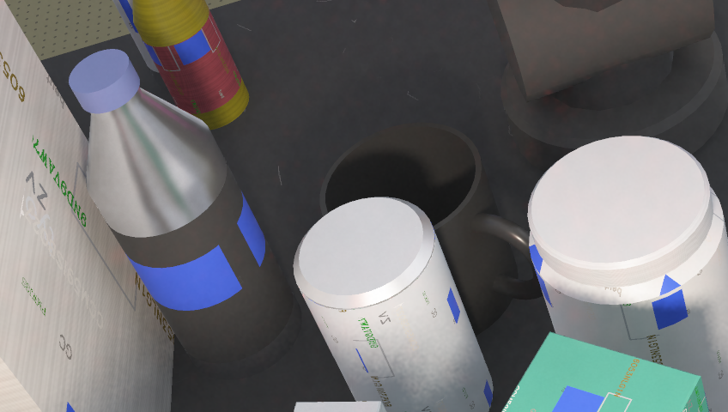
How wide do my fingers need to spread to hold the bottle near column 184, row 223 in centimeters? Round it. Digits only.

6

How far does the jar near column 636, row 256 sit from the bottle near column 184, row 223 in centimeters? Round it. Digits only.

23

